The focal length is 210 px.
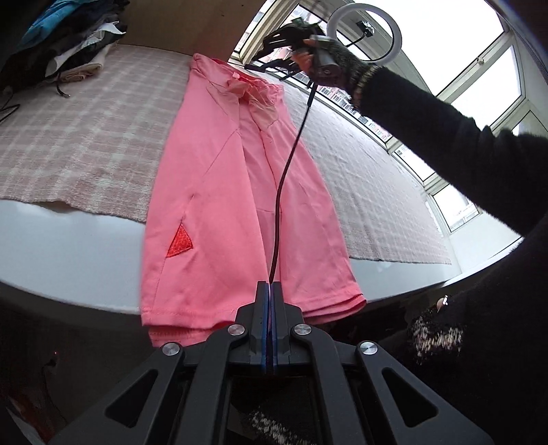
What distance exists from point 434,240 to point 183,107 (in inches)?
40.12

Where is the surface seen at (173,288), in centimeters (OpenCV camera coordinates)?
(-7.5, 4.3, 14.4)

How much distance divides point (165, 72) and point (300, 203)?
1.265ft

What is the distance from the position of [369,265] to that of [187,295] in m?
0.292

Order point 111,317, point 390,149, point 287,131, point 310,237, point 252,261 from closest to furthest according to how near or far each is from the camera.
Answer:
point 111,317, point 252,261, point 310,237, point 287,131, point 390,149

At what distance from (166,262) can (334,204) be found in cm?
29.2

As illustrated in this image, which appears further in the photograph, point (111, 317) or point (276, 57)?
point (276, 57)

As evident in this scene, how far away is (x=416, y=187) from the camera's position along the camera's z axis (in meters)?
1.110

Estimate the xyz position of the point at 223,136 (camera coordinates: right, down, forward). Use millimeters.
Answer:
(-67, -133, 267)

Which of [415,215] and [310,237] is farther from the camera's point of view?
[415,215]

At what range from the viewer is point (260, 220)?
23.3cm

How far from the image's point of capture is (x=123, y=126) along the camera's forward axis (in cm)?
19.2

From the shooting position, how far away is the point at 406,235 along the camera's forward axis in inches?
19.97

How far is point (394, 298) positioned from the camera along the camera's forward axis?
341mm

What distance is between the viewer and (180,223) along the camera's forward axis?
0.174 m

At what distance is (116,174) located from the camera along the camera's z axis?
0.543ft

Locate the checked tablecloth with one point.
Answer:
(86, 137)

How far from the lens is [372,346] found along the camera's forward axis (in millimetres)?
62

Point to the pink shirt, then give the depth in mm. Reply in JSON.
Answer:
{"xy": [219, 192], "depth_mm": 212}
